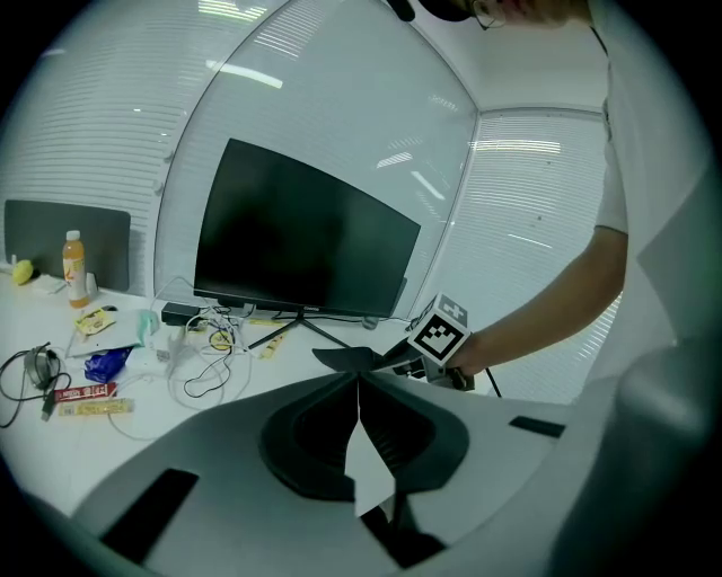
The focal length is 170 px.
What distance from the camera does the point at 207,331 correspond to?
1.087ft

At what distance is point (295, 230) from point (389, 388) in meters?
0.395

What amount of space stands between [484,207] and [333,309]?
100.1cm

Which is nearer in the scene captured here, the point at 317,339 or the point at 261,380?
the point at 261,380

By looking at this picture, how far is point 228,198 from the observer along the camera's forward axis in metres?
0.285

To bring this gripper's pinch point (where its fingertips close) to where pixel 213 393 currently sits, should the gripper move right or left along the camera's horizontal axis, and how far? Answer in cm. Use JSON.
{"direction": "left", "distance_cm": 27.4}

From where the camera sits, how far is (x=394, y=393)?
7.5 cm

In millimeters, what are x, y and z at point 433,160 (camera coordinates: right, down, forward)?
(391, -678, 731)

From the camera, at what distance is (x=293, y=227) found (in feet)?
1.238

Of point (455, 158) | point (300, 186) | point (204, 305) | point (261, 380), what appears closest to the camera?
point (261, 380)

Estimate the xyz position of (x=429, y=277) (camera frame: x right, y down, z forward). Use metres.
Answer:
(0.441, -0.070, 1.030)

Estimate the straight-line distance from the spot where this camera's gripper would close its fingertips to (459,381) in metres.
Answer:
0.227

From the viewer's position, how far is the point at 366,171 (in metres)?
0.587

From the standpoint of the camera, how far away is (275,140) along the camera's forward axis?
391 millimetres

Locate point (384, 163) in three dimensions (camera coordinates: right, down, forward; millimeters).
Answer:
(102, -520, 610)

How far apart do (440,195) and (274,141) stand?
0.860m

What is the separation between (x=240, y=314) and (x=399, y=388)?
0.561 meters

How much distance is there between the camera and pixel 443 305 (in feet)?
0.750

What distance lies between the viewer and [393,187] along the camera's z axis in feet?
2.226

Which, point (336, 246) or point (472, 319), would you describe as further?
point (472, 319)

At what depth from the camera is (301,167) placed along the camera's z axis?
1.099 ft

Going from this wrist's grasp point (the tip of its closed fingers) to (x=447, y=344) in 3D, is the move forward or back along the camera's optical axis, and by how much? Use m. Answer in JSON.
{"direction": "forward", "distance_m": 0.102}

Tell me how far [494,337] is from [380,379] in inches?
8.85

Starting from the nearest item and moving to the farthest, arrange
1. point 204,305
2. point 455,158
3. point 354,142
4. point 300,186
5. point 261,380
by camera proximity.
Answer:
point 261,380 < point 300,186 < point 204,305 < point 354,142 < point 455,158

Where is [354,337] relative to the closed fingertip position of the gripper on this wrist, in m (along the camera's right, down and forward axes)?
(-0.026, 0.133, 0.525)

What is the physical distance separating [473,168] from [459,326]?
1.216 meters

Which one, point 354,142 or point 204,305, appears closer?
point 204,305
